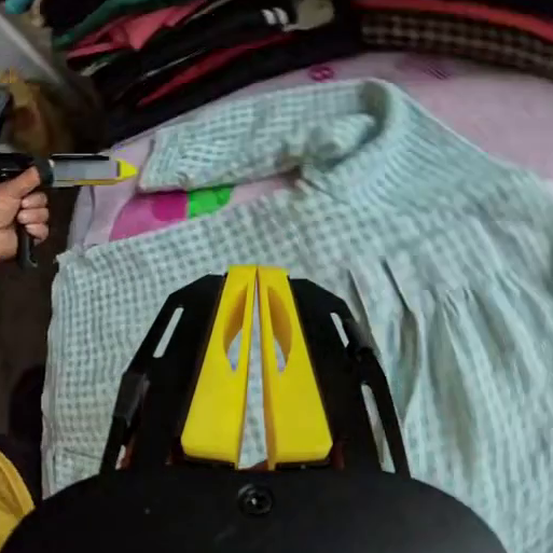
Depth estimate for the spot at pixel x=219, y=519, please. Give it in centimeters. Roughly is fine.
About 4 centimeters.
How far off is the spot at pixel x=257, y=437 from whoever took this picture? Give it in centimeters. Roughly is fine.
Depth: 23 centimeters.
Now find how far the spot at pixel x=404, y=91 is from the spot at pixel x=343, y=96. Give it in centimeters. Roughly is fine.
Around 10 centimeters, point to point.
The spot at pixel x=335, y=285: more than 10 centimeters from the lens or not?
Yes
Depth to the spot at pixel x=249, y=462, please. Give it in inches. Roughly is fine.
Maybe 9 inches.
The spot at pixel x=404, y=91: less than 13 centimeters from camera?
No
